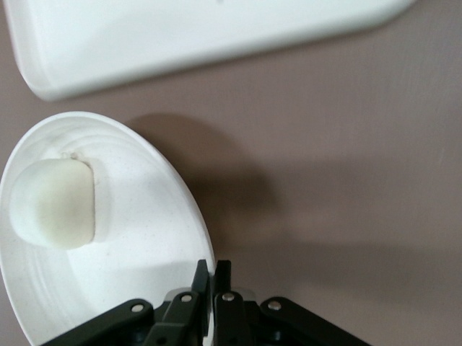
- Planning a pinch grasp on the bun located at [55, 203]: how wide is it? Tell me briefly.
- The bun located at [55, 203]: about 6 cm.
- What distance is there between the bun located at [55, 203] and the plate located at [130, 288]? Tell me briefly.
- Estimated: 8 cm.
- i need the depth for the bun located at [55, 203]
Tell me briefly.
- 20 cm from the camera.
